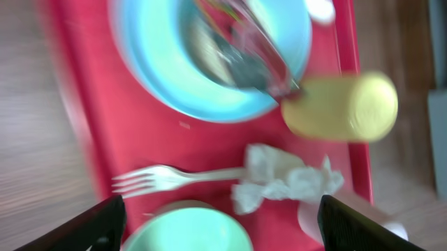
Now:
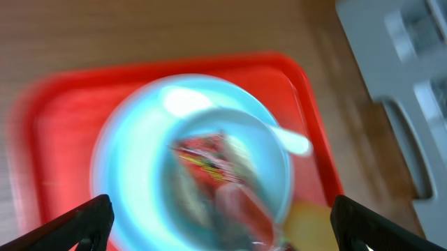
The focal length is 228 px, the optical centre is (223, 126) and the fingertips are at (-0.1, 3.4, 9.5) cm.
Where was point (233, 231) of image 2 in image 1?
[249, 63]
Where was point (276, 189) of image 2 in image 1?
[290, 50]
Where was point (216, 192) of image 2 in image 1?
[233, 29]
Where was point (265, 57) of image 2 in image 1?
out of view
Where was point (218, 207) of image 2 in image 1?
[234, 44]
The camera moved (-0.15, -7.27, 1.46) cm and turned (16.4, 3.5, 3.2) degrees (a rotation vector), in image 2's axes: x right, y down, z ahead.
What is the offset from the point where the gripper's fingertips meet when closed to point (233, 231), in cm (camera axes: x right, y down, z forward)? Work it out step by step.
In image 1: (249, 63)
Lens distortion: small
Without the rotation = (249, 63) rotated by (-16.4, -3.5, -3.2) degrees = (233, 129)
Disparity in y = 129 - 231 = -102 px
Pixels from centre = 129 - 126 = 3 px
Depth = (focal length · move down - pixels from centre · move ahead) / disparity = (228 · (-7.27) - 3 · 1.46) / (-102) = (-1657.56 - 4.38) / (-102) = -1661.94 / (-102) = 16.3 cm
Right of the camera = (x - centre x) · depth / focal length = (233 - 223) · 16.3 / 228 = 0.7 cm
Down from the camera = (y - centre y) · depth / focal length = (231 - 126) · 16.3 / 228 = 7.5 cm
Offset = (right, down, depth) - fingertips = (0.7, 7.5, 16.3) - (-0.1, 3.4, 9.5) = (0.8, 4.1, 6.8) cm
Between the fingers? no
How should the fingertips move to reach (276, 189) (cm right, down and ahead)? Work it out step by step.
In image 1: (290, 50)
Lens distortion: small
Without the rotation = (290, 50) rotated by (-16.4, -3.5, -3.2) degrees = (270, 116)
Disparity in y = 116 - 189 = -73 px
Pixels from centre = 116 - 126 = -10 px
Depth = (focal length · move down - pixels from centre · move ahead) / disparity = (228 · (-7.27) - (-10) · 1.46) / (-73) = (-1657.56 - (-14.6)) / (-73) = -1642.96 / (-73) = 22.5 cm
Right of the camera ≈ 5.3 cm
Down from the camera ≈ 6.4 cm
Offset = (right, down, depth) - fingertips = (5.3, 6.4, 22.5) - (-0.1, 3.4, 9.5) = (5.4, 3.0, 13.0) cm
Between the fingers? no
